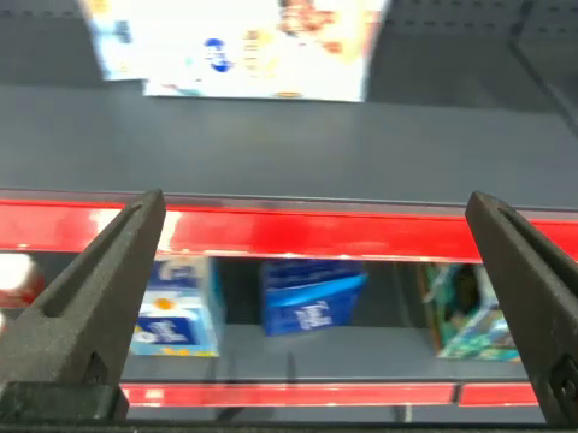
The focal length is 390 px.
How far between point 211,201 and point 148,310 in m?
0.289

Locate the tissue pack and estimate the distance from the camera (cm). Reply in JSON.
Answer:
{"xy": [237, 48], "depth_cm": 33.7}

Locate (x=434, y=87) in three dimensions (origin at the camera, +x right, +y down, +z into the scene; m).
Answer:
(0.153, -0.137, 0.418)

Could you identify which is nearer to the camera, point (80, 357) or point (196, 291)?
point (80, 357)

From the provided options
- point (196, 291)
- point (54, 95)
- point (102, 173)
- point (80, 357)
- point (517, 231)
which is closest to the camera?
point (80, 357)

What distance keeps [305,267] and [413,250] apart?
273 mm

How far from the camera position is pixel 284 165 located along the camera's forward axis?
1.067 feet

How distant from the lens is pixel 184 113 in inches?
14.29

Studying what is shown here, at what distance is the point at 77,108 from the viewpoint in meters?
0.359

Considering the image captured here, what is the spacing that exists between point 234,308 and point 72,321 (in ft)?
2.066

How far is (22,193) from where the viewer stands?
0.955 ft

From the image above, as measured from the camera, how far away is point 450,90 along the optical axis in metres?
0.415

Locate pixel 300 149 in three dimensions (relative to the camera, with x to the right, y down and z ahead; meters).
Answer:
(0.010, -0.057, 0.339)

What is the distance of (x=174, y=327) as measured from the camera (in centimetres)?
55.3

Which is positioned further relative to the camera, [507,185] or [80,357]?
[507,185]

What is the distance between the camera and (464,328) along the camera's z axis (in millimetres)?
566

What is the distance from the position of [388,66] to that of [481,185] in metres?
0.188

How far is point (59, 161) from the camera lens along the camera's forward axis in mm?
314
